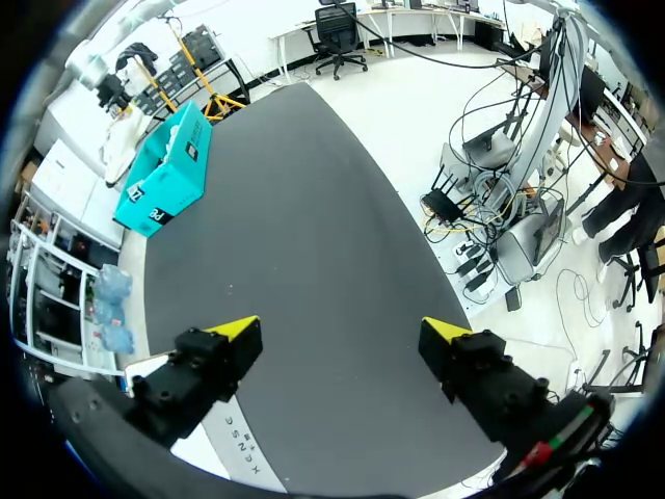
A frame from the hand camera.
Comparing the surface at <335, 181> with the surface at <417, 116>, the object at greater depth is the surface at <417, 116>.
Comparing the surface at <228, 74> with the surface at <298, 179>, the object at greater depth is the surface at <228, 74>.
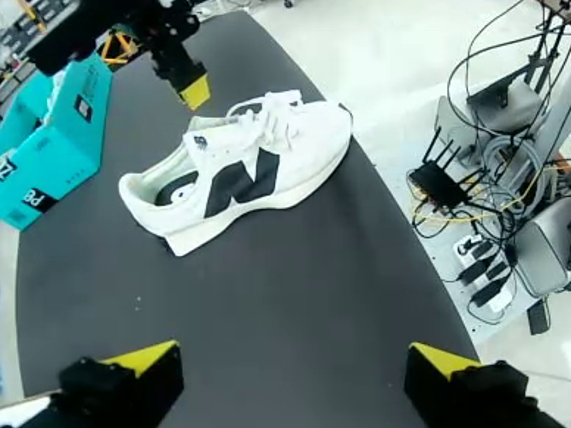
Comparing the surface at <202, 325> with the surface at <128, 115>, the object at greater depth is the surface at <128, 115>.
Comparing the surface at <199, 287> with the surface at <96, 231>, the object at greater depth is the surface at <96, 231>.
